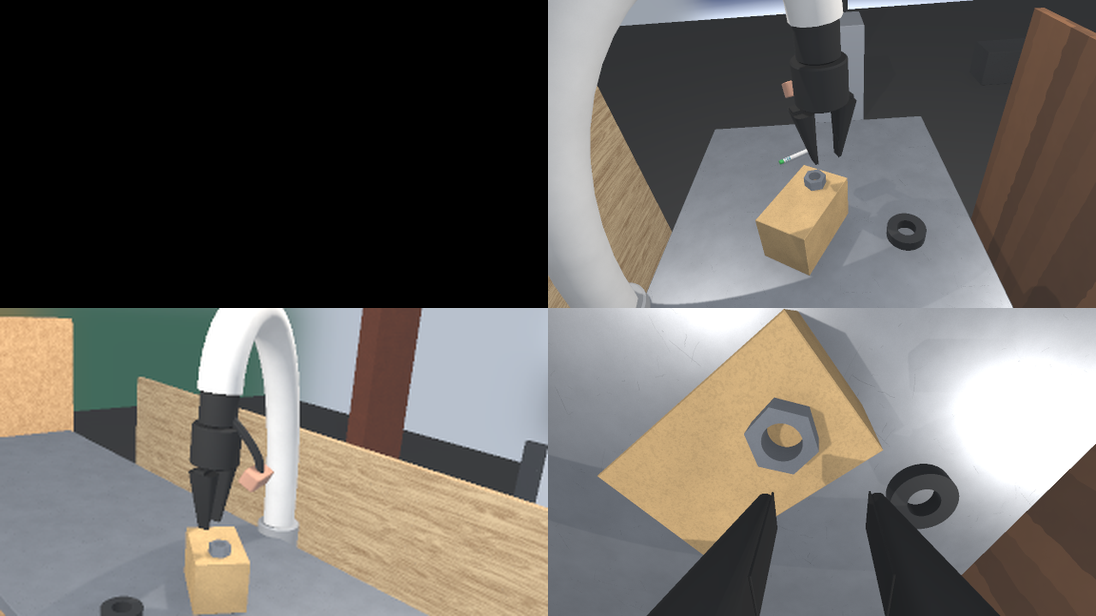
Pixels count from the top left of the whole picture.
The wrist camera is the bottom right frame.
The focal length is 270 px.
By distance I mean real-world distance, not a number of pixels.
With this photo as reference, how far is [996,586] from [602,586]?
64.5 cm

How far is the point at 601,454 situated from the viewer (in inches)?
9.91

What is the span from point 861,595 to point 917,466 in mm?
201

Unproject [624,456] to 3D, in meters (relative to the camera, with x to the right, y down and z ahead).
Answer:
(-0.112, -0.003, 0.153)

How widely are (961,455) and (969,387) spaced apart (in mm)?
65

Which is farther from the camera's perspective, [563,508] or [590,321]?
[563,508]

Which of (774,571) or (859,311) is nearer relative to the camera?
(859,311)

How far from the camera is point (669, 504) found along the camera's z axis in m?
0.170

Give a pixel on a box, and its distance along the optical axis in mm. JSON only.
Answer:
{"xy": [712, 452], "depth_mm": 152}

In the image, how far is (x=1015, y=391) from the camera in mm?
226

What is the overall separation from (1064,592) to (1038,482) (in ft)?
0.923

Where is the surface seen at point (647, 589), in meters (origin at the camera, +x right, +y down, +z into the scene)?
(-0.222, 0.162, 0.344)

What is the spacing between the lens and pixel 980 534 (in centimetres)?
30.3

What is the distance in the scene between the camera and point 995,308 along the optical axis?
19.7 cm

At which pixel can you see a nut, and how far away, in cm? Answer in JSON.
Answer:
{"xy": [777, 453], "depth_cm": 14.3}

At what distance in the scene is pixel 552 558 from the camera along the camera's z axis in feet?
1.040

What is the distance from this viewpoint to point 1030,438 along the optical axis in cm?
24.7

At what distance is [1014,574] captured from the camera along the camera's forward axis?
498mm
